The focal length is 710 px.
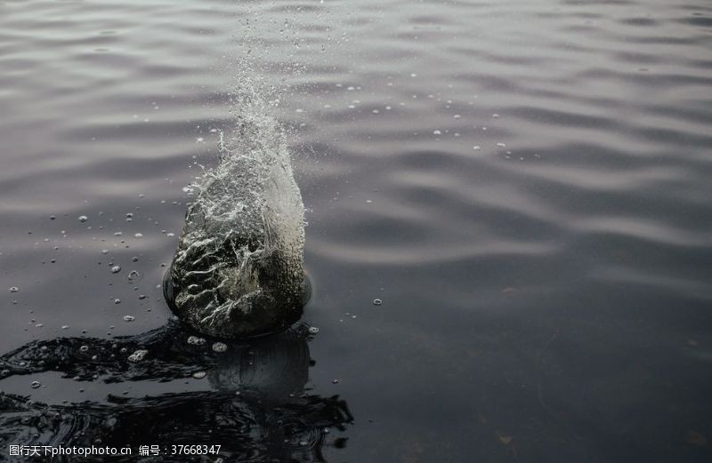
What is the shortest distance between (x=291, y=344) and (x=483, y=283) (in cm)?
140

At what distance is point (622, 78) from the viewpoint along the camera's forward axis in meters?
7.54

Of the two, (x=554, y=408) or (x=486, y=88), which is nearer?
(x=554, y=408)

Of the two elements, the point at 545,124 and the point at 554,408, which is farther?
the point at 545,124

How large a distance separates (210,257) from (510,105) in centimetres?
382

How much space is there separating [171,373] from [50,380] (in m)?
0.67

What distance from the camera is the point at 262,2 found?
9.61 meters

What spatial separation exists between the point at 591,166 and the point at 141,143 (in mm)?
3975

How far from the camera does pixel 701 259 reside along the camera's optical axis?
196 inches

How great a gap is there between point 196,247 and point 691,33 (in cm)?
708

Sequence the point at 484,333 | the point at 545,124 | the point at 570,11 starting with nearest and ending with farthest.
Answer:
the point at 484,333 → the point at 545,124 → the point at 570,11

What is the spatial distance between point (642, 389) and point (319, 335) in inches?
74.2

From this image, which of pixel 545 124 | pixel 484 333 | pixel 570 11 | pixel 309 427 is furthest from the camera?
pixel 570 11

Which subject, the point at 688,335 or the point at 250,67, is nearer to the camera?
the point at 688,335

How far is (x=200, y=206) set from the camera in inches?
180

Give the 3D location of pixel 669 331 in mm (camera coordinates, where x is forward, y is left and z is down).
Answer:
(4402, -1942, 617)

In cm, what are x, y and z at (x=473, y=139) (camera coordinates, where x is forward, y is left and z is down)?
(643, -107, -83)

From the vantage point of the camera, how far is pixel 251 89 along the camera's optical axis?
7449 millimetres

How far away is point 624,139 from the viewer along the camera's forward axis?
254 inches

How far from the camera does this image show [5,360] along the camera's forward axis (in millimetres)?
4117

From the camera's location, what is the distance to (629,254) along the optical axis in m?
5.06

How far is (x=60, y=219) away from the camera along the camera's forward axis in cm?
541

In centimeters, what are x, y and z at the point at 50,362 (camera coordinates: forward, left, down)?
(412, 177, 76)
